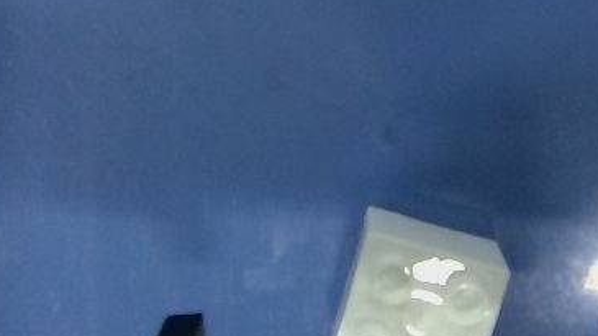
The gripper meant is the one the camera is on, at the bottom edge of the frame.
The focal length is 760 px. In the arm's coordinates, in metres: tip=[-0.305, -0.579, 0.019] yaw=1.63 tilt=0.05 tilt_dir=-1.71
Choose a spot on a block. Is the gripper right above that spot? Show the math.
Block: at (428, 282)
Where the gripper would land: (407, 318)
Gap right in the picture ≈ 0.004 m
Gap up in the picture ≈ 0.008 m
Picture right, in the arm's axes = (cos(yaw), sin(yaw)) = (cos(1.63), sin(1.63)) = (-0.059, 0.998)
Picture up, in the arm's axes = (-sin(yaw), cos(yaw)) = (-0.998, -0.059)
Move = gap right · picture right + gap up · picture up = 0.004 · (-0.059, 0.998) + 0.008 · (-0.998, -0.059) = (-0.008, 0.004) m
Goal = tip + move = (-0.305, -0.579) + (-0.008, 0.004) = (-0.313, -0.575) m
Length of the move = √((-0.008)² + 0.004²) = 0.009 m
Lined up (within 0.02 m)? 0.009 < 0.02, so yes
